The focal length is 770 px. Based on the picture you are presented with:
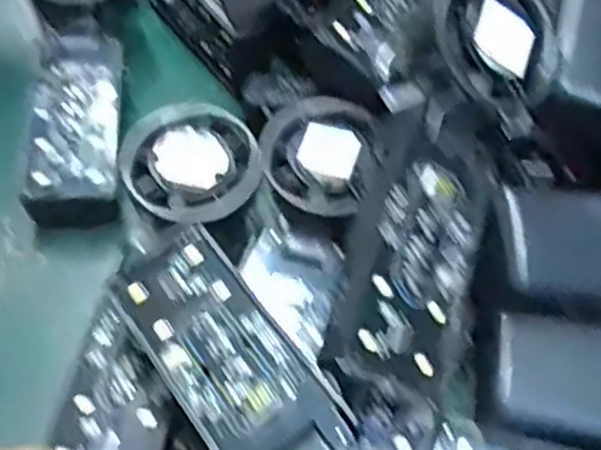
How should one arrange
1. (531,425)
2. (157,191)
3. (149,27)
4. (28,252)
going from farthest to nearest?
(149,27)
(28,252)
(157,191)
(531,425)

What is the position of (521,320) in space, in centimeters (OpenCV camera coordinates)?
(8.2, 3.6, 28.7)

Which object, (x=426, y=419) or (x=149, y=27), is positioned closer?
(x=426, y=419)

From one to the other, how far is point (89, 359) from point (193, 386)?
0.064 metres

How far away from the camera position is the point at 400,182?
289 millimetres

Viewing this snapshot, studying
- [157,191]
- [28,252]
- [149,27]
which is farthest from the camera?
[149,27]

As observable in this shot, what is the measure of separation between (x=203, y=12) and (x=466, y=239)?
0.226 meters

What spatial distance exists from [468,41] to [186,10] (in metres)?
0.211

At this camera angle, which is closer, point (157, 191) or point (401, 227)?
point (401, 227)

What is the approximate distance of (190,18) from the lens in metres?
0.454

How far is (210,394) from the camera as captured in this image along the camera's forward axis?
0.264 metres

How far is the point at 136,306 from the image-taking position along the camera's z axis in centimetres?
28.9

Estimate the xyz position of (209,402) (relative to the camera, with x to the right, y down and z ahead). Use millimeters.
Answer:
(-31, 60, 262)

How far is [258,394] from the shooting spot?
261 mm

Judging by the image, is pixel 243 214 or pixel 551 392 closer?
pixel 551 392

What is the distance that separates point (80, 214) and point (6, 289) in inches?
1.92

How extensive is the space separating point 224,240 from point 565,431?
154 mm

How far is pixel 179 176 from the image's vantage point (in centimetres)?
33.3

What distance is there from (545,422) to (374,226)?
9.4 cm

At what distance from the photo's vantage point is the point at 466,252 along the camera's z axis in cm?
29.3

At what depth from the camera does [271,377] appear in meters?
0.263

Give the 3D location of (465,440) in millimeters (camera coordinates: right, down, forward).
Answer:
(63, 82, 294)

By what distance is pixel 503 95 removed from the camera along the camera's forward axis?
296 mm
